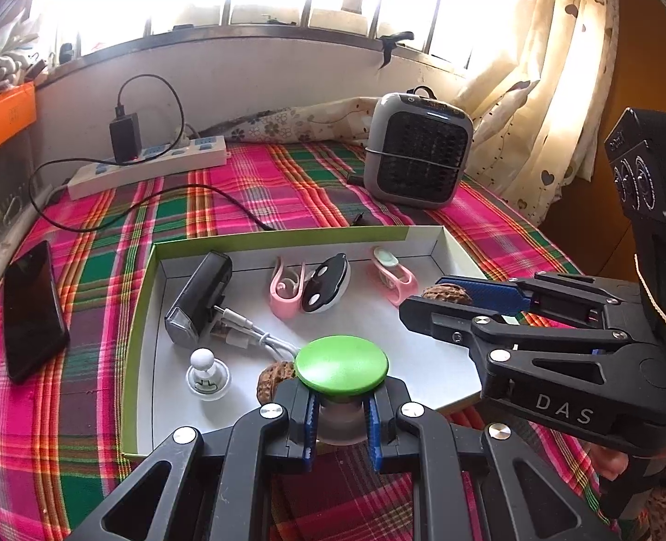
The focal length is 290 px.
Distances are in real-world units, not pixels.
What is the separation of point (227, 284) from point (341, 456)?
0.464 feet

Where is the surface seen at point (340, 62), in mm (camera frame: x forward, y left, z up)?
(431, -11, 389)

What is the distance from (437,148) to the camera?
281mm

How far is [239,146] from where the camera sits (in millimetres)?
429

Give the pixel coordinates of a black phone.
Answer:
(31, 309)

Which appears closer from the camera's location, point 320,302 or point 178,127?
point 320,302

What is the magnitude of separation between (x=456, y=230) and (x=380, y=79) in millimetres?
383

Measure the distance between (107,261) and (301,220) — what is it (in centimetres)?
19.6

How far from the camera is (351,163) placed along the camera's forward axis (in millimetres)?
420

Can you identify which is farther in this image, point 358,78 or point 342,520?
point 358,78

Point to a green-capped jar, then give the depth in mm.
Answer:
[341, 367], 92 mm

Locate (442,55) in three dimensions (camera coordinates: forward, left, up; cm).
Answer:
(48.6, -24.9, 50.1)

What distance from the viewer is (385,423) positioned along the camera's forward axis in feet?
0.238

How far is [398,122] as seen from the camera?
0.267 meters

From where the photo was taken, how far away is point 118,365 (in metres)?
0.140

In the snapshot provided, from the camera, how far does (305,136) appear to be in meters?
0.452

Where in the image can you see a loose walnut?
(272, 380)

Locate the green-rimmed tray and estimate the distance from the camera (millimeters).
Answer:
(140,302), 141 millimeters

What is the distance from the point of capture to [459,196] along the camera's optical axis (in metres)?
0.401

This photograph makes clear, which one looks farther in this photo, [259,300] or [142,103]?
[142,103]

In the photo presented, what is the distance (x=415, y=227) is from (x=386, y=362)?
0.163 metres
